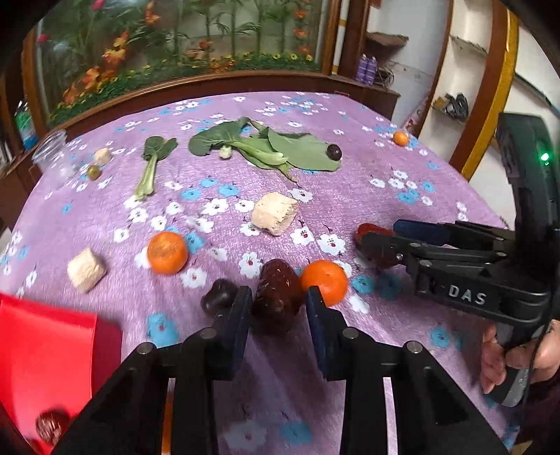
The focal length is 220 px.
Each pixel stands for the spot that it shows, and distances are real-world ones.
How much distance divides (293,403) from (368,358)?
0.250 ft

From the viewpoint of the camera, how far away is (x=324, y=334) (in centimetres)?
7.8

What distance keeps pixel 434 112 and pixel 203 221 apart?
140.6 cm

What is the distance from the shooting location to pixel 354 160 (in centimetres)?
28.8

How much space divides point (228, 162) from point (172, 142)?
0.123 meters

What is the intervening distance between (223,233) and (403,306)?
16.5 centimetres

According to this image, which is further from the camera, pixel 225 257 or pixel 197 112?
pixel 197 112

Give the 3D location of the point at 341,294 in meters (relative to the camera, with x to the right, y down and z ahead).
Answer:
(0.041, 0.039, 0.135)

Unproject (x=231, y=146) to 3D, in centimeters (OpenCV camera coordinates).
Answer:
(-6.5, -12.2, 27.1)

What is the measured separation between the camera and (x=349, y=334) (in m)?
0.074

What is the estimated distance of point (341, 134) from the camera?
1.145 ft

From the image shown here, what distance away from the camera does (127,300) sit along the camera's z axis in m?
0.132

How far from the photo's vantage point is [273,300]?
11.4 centimetres

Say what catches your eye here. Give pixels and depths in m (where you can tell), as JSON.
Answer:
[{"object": "red bin", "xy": [46, 354]}, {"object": "green olive", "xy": [93, 172]}, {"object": "small dark fruit", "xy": [218, 298], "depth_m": 0.124}, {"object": "dark red date", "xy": [277, 298], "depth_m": 0.115}, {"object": "leaf stalk", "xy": [152, 166], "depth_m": 0.232}, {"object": "orange", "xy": [324, 282], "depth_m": 0.132}]

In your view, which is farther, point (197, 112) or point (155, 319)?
point (197, 112)

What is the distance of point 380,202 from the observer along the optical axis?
0.754 ft

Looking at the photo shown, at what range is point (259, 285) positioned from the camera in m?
0.131

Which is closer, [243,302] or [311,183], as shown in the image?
[243,302]
